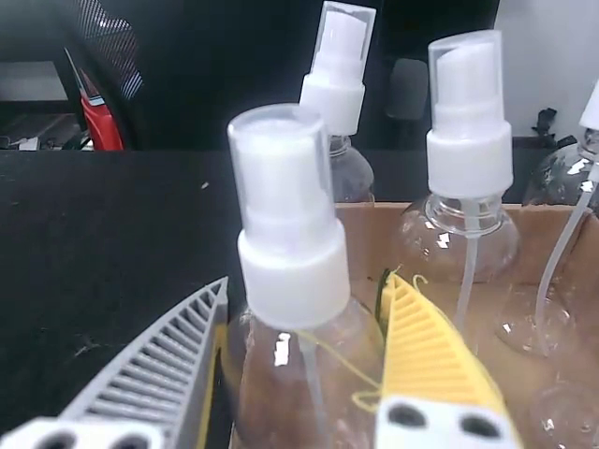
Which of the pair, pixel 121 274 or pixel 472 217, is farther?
pixel 121 274

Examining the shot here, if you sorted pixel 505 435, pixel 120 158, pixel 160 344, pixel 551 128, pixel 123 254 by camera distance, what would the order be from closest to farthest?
pixel 505 435 < pixel 160 344 < pixel 123 254 < pixel 120 158 < pixel 551 128

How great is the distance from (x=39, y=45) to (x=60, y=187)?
182.4cm

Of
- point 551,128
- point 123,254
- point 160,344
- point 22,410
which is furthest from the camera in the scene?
point 551,128

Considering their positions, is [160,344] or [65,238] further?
[65,238]

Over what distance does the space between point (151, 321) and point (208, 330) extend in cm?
15.8

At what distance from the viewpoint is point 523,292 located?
23.8 centimetres

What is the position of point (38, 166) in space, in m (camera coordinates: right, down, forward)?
(-0.237, -0.049, 0.406)

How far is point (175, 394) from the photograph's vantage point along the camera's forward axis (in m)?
0.09

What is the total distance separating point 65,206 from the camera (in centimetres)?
35.1

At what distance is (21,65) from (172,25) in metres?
1.88

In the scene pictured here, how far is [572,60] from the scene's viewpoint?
1.39m

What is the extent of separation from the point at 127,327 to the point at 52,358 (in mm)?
40

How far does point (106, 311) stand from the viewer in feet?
0.84

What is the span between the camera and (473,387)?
8.4 centimetres

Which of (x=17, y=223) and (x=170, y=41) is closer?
(x=17, y=223)

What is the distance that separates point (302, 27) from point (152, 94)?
235 millimetres

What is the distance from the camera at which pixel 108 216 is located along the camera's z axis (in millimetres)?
337

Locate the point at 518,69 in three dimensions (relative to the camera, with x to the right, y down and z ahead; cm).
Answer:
(78.2, -50.8, 145.5)

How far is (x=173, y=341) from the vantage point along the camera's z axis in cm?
9.9

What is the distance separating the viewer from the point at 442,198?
135 millimetres

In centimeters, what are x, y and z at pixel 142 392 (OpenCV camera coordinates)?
(-2.9, 3.5, 8.5)

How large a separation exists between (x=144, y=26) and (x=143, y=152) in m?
0.20
